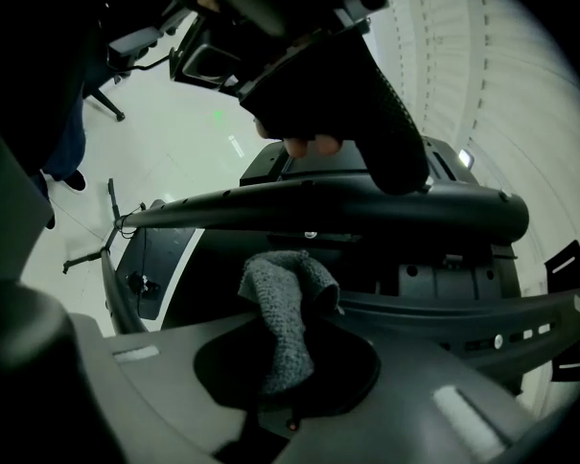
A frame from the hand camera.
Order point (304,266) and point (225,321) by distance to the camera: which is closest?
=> point (225,321)
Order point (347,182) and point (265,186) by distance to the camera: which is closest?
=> point (347,182)
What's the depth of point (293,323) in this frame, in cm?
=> 7.5
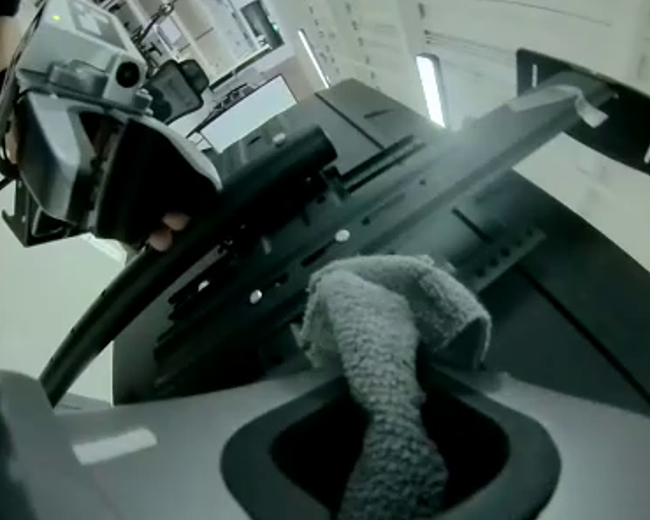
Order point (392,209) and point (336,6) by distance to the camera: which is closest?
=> point (392,209)
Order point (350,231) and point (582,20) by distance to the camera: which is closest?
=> point (350,231)
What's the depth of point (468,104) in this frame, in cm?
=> 182.7
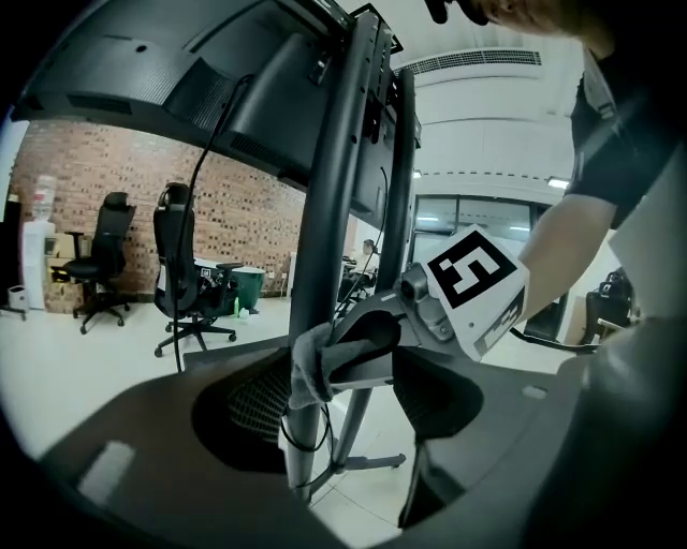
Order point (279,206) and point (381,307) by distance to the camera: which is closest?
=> point (381,307)
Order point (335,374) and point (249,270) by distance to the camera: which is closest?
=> point (335,374)
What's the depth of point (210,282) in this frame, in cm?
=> 98.2
